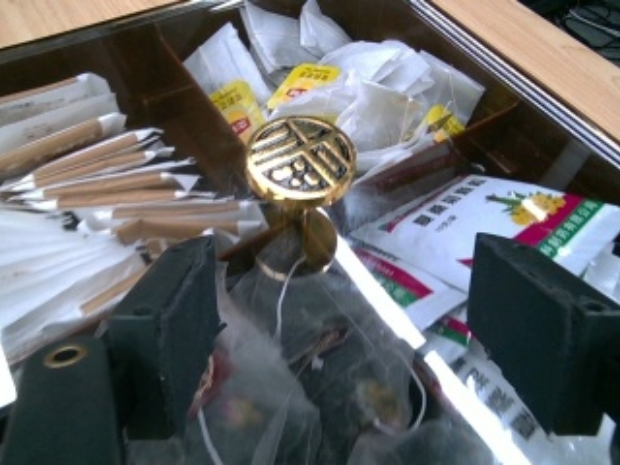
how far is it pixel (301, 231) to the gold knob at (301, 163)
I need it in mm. 34 millimetres.
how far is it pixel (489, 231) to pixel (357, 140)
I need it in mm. 66 millimetres.
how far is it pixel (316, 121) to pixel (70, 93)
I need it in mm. 119 millimetres.
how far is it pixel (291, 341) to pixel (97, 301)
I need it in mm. 61 millimetres.
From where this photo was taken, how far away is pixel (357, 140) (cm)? 18.4 centimetres.
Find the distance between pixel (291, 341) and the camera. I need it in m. 0.123 metres.
